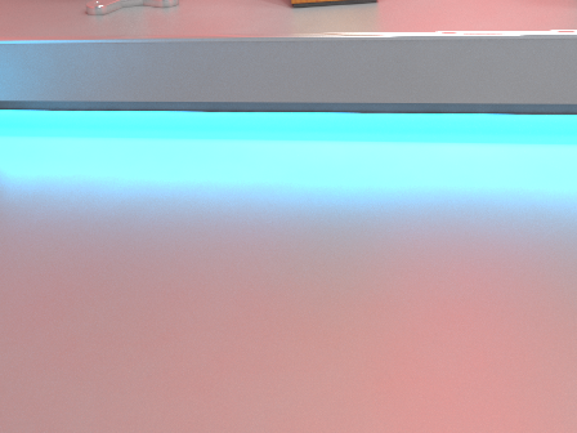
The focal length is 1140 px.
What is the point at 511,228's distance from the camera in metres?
2.19

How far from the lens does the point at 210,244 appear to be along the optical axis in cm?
219

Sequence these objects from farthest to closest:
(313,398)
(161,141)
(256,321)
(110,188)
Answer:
(161,141), (110,188), (256,321), (313,398)

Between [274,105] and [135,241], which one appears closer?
[135,241]

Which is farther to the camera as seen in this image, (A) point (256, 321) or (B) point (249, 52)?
(B) point (249, 52)

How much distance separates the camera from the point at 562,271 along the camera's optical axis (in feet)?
6.71

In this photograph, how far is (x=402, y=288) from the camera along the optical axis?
2012 mm

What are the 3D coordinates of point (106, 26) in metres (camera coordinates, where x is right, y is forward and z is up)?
(-0.43, 2.67, 0.45)

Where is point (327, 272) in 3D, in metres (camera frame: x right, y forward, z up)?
(0.07, 2.07, -0.10)

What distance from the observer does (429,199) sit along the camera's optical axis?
2323mm

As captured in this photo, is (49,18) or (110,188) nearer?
(110,188)

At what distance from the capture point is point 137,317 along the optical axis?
76.9 inches

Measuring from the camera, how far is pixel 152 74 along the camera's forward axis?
102 inches

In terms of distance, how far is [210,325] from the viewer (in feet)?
6.32

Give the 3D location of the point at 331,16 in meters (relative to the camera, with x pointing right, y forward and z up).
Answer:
(0.10, 2.63, 0.46)

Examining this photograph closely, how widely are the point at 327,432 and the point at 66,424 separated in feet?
1.27

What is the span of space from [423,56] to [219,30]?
46cm

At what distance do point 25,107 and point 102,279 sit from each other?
978mm

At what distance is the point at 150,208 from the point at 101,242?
168 millimetres

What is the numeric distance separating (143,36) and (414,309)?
3.25ft

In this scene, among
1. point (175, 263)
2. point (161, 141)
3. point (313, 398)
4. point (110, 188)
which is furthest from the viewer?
point (161, 141)

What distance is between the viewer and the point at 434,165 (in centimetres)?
247

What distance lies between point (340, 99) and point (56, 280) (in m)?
0.81
